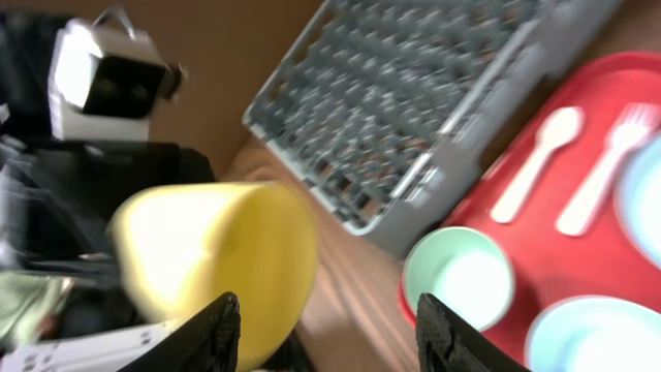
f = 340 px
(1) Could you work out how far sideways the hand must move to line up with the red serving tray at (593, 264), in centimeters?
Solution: 26.6 to the right
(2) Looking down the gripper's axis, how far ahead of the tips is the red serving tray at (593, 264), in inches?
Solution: 7.9
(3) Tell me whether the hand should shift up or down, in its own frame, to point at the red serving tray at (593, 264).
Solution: down
